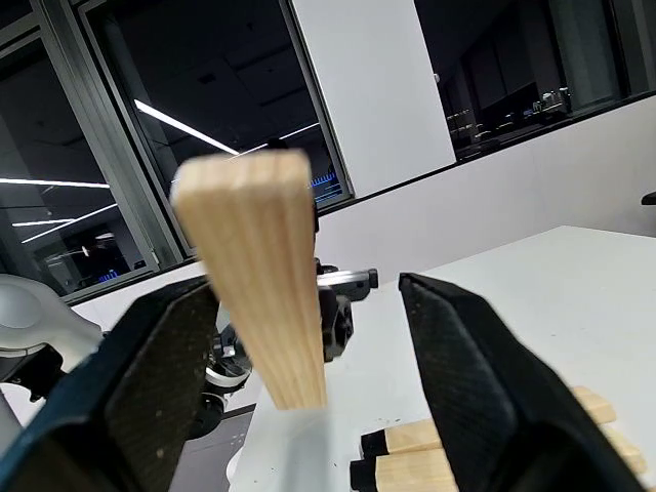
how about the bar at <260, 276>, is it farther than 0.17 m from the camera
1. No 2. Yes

1

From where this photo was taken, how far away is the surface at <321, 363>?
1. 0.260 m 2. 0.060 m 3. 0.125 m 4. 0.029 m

3

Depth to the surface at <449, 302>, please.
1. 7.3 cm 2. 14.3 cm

1

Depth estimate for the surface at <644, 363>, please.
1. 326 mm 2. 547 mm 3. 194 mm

1

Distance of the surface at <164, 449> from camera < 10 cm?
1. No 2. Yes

2

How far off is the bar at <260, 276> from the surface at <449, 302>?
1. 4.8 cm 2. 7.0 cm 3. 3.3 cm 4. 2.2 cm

1

